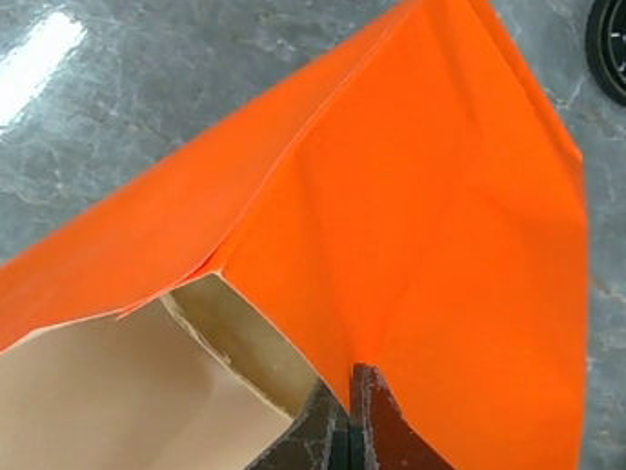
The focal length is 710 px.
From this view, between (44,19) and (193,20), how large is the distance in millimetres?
82

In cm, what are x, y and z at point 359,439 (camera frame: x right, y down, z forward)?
(0.7, 2.9, 9.8)

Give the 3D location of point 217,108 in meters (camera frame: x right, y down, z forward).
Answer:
(-0.056, -0.074, 0.429)

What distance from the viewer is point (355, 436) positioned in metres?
0.100

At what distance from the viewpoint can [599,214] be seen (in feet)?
1.507

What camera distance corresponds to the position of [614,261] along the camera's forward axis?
1.520 ft

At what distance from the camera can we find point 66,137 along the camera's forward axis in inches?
16.61

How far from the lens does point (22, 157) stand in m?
0.420

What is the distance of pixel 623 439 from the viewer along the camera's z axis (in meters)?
0.475

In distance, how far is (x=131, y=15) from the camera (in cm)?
42.0

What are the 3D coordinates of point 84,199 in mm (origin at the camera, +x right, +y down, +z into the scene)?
(-132, -20, 426)

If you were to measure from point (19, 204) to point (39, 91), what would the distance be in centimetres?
6.5

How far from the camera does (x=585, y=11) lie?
0.447 meters

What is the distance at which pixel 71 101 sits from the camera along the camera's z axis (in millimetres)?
421
